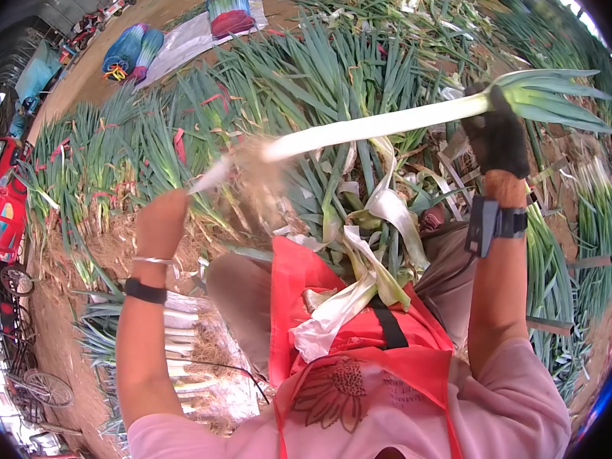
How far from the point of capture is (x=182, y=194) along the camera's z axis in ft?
1.027

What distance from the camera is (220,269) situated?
436 mm

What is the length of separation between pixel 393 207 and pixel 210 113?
2.840 feet

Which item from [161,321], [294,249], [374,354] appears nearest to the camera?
[374,354]

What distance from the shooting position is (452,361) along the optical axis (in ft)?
0.791

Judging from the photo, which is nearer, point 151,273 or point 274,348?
point 151,273

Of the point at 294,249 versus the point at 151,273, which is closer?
the point at 151,273

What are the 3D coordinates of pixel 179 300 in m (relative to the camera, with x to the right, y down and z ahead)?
(-0.553, 0.317, 0.898)

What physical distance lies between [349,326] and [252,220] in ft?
1.861

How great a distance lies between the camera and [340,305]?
0.443 m

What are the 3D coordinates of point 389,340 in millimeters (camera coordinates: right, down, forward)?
(137, 180, 333)

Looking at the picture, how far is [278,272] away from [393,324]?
22.8 cm

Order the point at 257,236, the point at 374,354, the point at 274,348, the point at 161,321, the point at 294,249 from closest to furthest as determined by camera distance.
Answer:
the point at 374,354 → the point at 161,321 → the point at 274,348 → the point at 294,249 → the point at 257,236

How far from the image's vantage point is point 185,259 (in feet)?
2.933

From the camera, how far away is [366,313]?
1.451 feet

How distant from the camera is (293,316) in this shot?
1.425 ft

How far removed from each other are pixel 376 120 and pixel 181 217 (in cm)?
29.4

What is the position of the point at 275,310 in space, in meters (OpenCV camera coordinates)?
(-0.052, 0.140, 0.387)

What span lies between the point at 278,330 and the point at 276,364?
7.1cm

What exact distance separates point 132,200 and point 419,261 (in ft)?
3.804

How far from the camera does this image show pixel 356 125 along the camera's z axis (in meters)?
0.236

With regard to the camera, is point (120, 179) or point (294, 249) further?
point (120, 179)

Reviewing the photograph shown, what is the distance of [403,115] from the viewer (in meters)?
0.221
